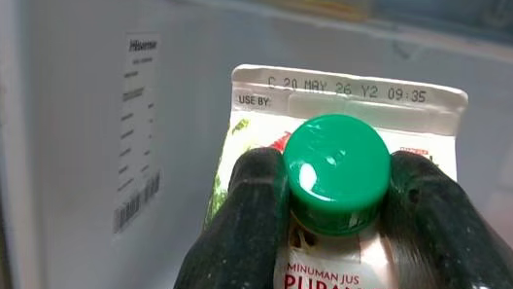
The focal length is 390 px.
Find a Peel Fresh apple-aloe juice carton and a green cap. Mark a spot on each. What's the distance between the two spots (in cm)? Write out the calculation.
Peel Fresh apple-aloe juice carton: at (336, 126), depth ~ 10.1 cm
Green cap: at (336, 157), depth ~ 9.4 cm
Offset across the image ~ 0.8 cm
Depth offset = 10.1 - 9.4 = 0.7 cm
Straight-line distance = sqrt(offset across the image**2 + depth offset**2) = sqrt(0.8**2 + 0.7**2) = 1.1 cm
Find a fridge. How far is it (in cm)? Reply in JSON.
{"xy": [494, 8], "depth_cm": 40.8}
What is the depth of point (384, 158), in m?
0.10
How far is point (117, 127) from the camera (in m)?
0.20
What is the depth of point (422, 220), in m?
0.07
